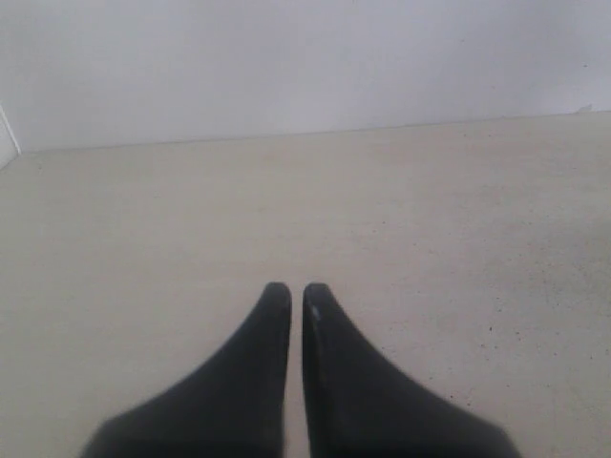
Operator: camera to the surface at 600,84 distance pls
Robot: Roughly 638 mm.
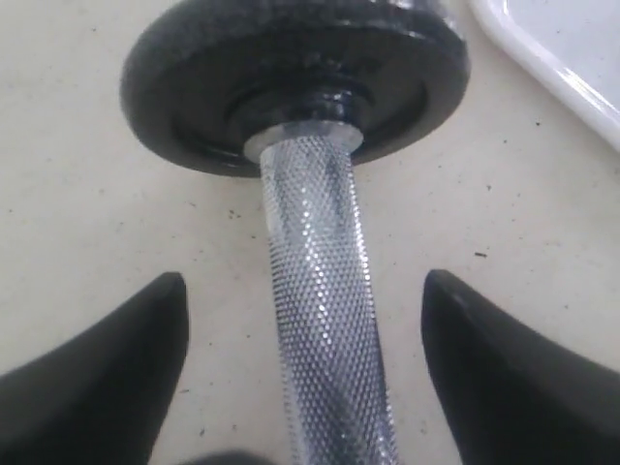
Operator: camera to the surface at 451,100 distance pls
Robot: Roughly 122 mm.
